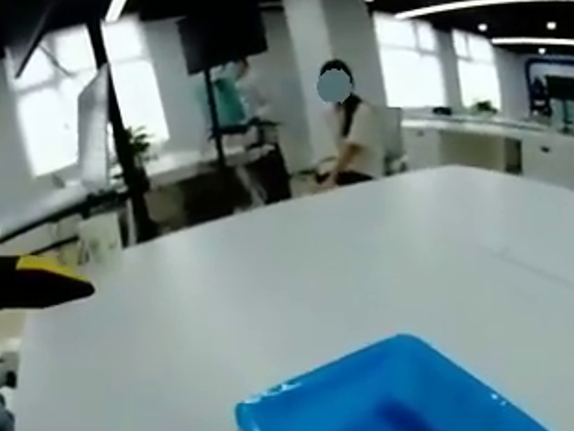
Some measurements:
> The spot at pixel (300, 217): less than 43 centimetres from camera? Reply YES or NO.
NO
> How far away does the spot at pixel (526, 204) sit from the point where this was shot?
Its depth is about 69 centimetres.
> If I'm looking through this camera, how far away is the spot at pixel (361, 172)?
Around 225 centimetres.
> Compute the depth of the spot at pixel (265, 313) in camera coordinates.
I'd estimate 38 centimetres.
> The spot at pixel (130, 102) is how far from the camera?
The camera is 402 centimetres from the spot at pixel (130, 102).
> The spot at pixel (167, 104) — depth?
Approximately 422 centimetres.
